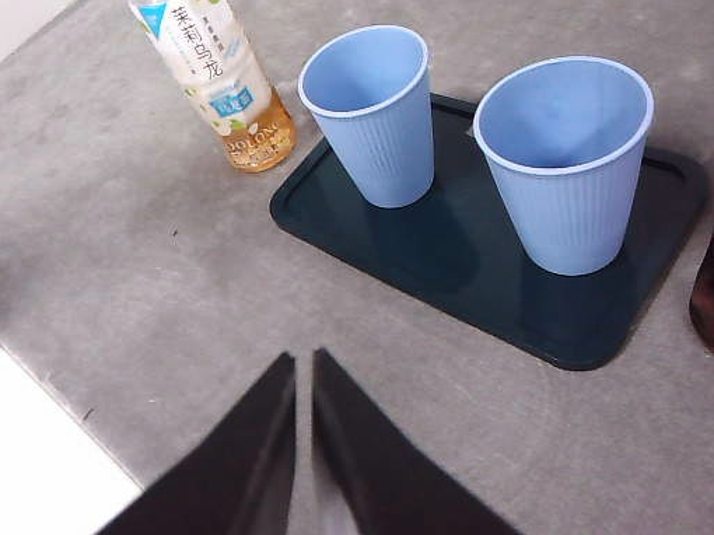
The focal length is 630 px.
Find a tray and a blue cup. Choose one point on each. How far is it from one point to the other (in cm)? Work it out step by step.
Tray: pixel (447, 249), depth ≈ 42.0 cm
Blue cup: pixel (366, 81), depth ≈ 43.5 cm
Difference across the image ≈ 12.7 cm
Depth difference = 43.5 - 42.0 = 1.5 cm
Distance = √(difference across the image² + depth difference²) = √(12.7² + 1.5²) = 12.8 cm
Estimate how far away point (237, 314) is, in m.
0.45
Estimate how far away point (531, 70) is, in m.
0.34
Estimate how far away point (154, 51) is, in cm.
72.0
